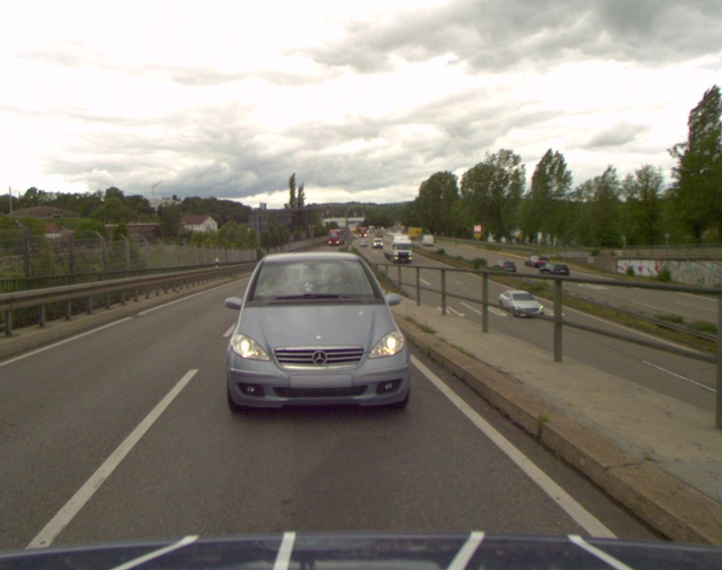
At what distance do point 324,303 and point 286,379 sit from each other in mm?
2035

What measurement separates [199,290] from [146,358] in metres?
16.0

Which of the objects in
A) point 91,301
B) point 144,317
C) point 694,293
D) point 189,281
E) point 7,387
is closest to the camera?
point 7,387

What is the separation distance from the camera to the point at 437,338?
382 inches

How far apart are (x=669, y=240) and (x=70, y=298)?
8325 cm

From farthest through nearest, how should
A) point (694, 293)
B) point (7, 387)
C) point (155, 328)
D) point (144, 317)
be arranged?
point (694, 293) → point (144, 317) → point (155, 328) → point (7, 387)

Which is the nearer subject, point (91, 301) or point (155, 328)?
point (155, 328)

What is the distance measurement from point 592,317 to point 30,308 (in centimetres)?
3479

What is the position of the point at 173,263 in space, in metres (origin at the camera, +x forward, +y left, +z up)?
(25.61, 9.23, 1.05)

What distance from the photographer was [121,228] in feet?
83.8

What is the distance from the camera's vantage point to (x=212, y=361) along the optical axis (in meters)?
8.57

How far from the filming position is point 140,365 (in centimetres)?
834

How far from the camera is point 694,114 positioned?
7374 centimetres

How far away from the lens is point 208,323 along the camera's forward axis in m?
13.2

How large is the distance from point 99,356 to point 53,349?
147cm

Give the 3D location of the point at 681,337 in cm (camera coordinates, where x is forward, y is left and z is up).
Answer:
(3091, -1582, -258)

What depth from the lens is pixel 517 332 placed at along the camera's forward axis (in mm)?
32532

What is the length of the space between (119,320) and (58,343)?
141 inches

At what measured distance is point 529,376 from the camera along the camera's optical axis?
6.88m

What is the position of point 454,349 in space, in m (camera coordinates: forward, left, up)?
(8.51, -1.27, -0.94)

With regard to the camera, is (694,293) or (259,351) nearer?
(259,351)

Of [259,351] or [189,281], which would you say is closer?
[259,351]

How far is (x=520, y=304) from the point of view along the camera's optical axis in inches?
1560
